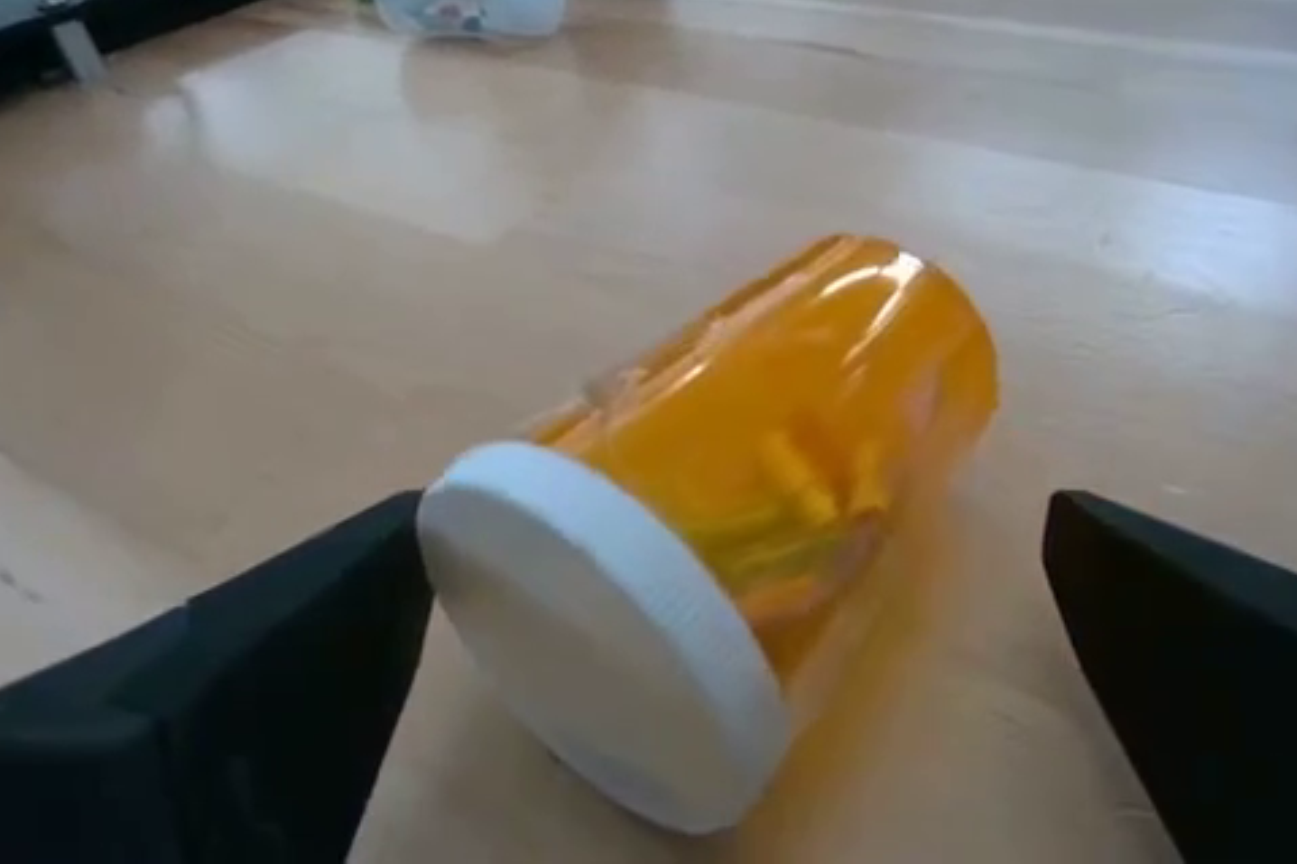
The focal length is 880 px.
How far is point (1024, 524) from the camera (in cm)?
12.6
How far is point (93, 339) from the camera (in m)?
0.189
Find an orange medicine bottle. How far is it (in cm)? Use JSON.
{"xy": [667, 540], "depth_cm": 7.8}
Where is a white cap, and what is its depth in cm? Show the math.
Position in the image: (607, 635)
Edges: (444, 473), (762, 791)
Apparent size = √((762 - 444)² + (791 - 473)²) = 450 px
Real size ≈ 4.2 cm
Distance = focal length · real size / apparent size = 880 · 4.2 / 450 = 8.2 cm
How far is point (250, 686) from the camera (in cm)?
6.4
